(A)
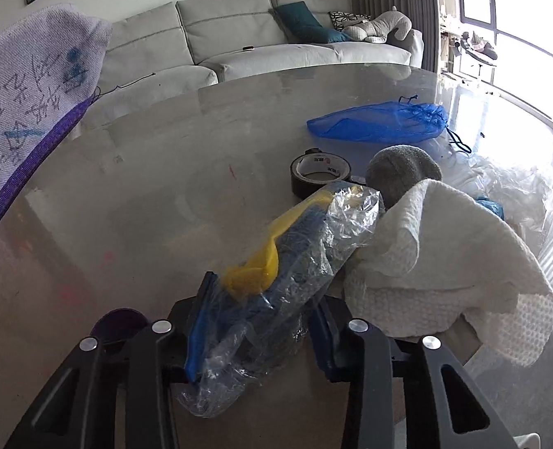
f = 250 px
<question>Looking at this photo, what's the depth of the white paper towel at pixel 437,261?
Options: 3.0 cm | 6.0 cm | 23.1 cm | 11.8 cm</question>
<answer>11.8 cm</answer>
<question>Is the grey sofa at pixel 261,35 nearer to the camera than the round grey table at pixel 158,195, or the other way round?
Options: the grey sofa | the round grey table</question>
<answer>the round grey table</answer>
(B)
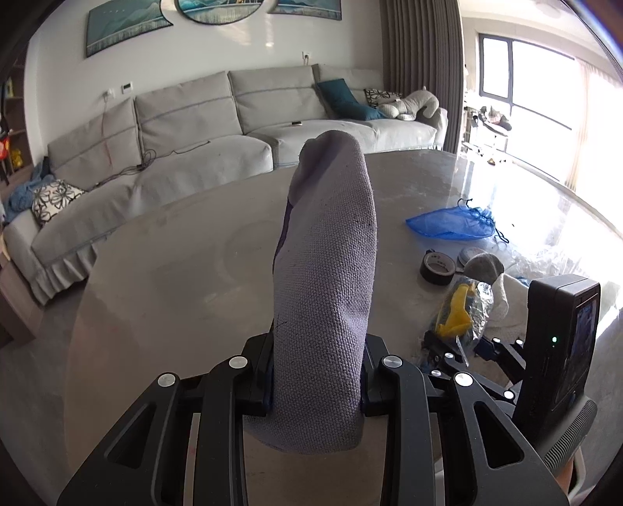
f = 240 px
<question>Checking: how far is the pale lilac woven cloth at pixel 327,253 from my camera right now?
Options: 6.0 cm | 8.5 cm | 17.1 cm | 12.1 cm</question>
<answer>8.5 cm</answer>
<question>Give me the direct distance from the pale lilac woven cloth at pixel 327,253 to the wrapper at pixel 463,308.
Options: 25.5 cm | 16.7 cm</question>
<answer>16.7 cm</answer>
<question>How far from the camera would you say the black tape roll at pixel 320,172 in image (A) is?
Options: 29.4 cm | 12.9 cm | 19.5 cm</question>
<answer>19.5 cm</answer>
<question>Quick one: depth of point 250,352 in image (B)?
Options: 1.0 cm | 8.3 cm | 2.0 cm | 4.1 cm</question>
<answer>8.3 cm</answer>
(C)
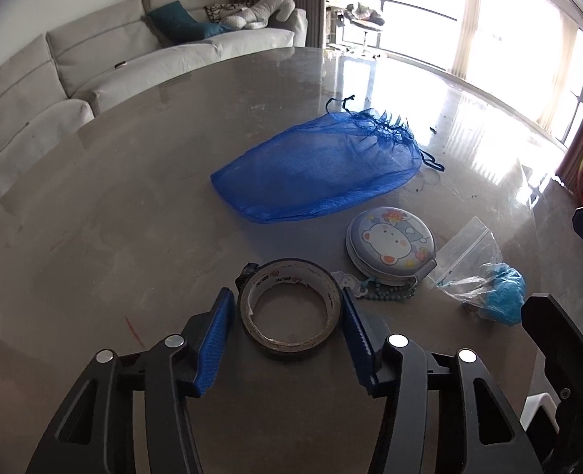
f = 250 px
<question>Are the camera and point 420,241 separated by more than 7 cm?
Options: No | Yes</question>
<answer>Yes</answer>
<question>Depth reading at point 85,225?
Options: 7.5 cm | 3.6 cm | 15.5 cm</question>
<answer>15.5 cm</answer>
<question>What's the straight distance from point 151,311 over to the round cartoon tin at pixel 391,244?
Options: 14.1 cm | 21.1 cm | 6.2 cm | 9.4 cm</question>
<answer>14.1 cm</answer>
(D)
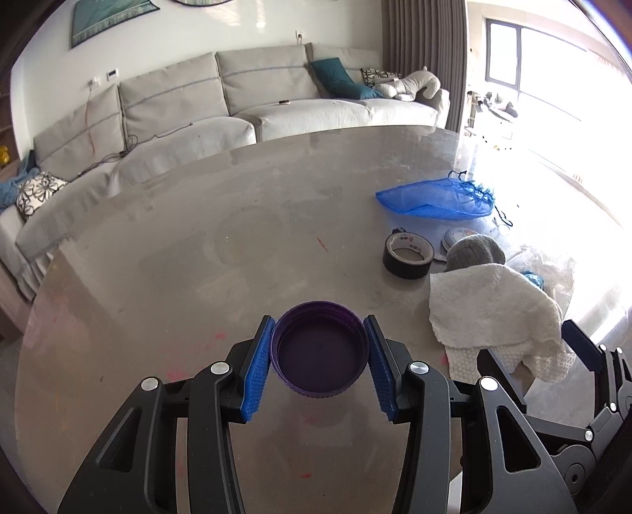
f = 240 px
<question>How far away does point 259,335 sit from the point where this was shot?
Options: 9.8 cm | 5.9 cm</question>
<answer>9.8 cm</answer>
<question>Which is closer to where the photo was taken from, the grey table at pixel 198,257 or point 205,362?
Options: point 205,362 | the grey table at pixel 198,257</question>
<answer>point 205,362</answer>
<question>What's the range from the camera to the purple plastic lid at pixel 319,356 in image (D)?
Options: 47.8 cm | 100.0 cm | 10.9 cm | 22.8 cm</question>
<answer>10.9 cm</answer>
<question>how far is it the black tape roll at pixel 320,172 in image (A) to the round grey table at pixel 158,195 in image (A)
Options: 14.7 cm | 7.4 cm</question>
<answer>14.7 cm</answer>
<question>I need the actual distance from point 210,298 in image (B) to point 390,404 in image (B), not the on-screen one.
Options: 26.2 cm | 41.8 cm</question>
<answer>26.2 cm</answer>
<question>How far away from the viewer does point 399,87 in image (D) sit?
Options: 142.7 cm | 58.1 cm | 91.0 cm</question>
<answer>142.7 cm</answer>
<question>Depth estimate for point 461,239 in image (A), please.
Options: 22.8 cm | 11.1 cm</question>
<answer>11.1 cm</answer>
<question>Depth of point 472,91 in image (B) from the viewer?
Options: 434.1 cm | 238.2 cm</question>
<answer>238.2 cm</answer>
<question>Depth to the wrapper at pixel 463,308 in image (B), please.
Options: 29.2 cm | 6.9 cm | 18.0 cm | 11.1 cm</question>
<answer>18.0 cm</answer>
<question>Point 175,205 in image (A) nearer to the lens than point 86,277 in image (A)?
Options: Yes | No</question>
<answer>No</answer>
